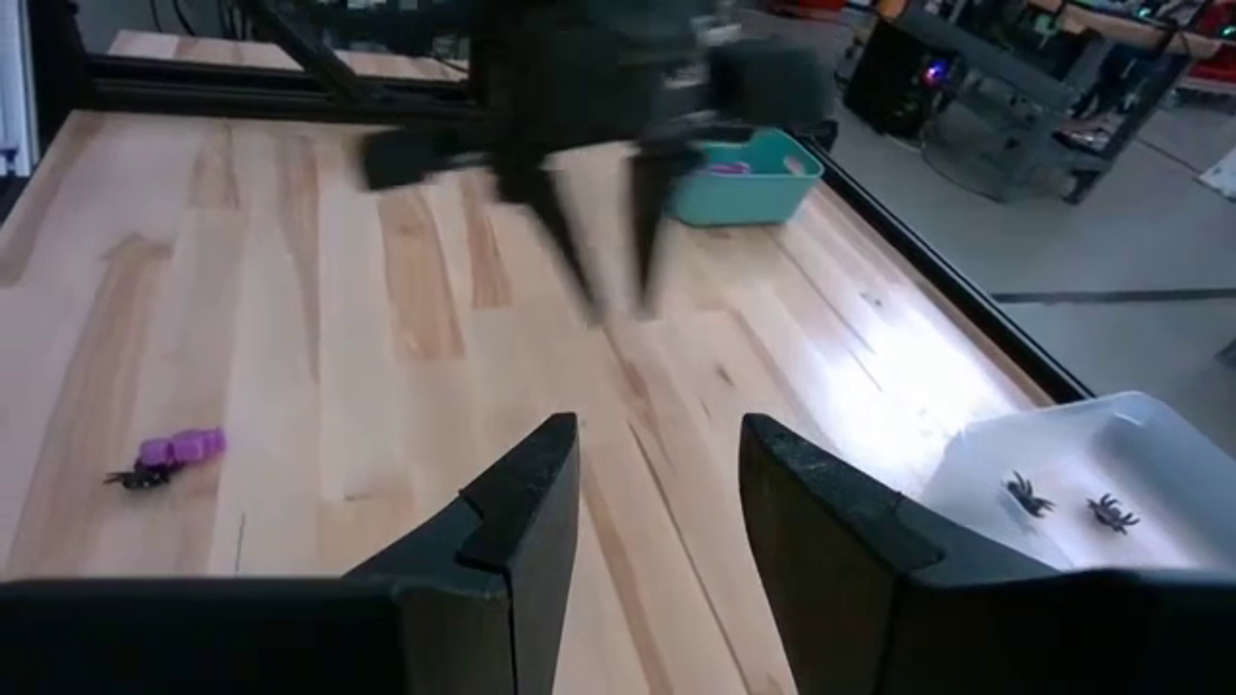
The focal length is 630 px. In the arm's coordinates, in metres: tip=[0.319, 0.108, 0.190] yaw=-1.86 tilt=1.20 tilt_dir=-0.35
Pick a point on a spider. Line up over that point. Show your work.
Spider: pixel (1105, 508)
Where the gripper would land: below the image
Offset right in the image ≈ 0.352 m
Offset up in the image ≈ 0.160 m
Image right, in the arm's axes = (cos(yaw), sin(yaw)) = (cos(-1.86), sin(-1.86)) = (-0.285, -0.958)
Image up, in the arm's axes = (-sin(yaw), cos(yaw)) = (0.958, -0.285)
Move = offset right · image right + offset up · image up = 0.352 · (-0.285, -0.958) + 0.160 · (0.958, -0.285) = (0.053, -0.383) m
Goal = tip + move = (0.319, 0.108) + (0.053, -0.383) = (0.372, -0.275) m
Length of the move = √(0.053² + (-0.383)²) = 0.387 m
Already lined up (within 0.02 m)? 0.387 ≥ 0.02, so no
